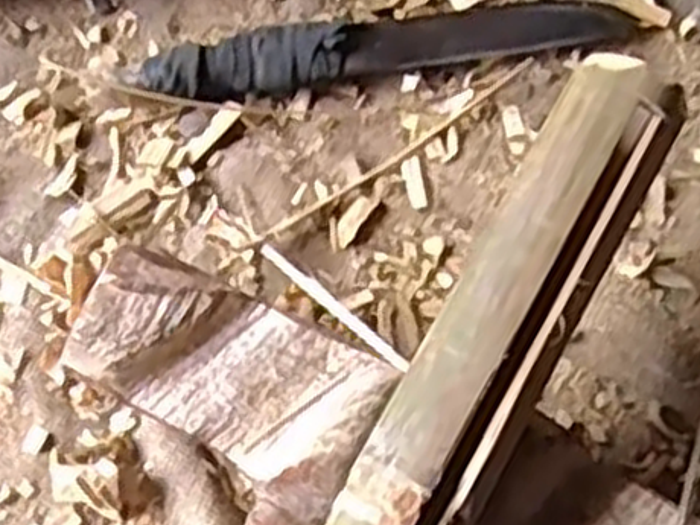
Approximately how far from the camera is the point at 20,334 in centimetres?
54.2

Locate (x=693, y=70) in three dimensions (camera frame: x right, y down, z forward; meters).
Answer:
(0.186, -0.104, 0.629)

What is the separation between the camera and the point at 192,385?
0.51 meters

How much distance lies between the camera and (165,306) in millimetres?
496

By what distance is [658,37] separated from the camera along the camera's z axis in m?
0.63

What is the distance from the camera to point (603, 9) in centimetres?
63.0

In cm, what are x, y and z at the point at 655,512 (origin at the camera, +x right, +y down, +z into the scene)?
(13.4, 11.0, 50.9)

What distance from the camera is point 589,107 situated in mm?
499

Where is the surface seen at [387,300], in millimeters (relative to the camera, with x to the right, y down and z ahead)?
(18, 19, 569)

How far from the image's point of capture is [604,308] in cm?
58.0

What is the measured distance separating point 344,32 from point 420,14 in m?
0.05

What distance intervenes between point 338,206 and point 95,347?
0.510 ft

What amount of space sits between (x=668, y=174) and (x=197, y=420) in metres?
0.28

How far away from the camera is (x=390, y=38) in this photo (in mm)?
605

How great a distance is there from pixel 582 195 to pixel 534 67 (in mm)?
149

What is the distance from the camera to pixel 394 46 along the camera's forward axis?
60.4 cm

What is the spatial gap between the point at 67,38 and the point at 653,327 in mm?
339

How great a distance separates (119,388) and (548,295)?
19.1 centimetres
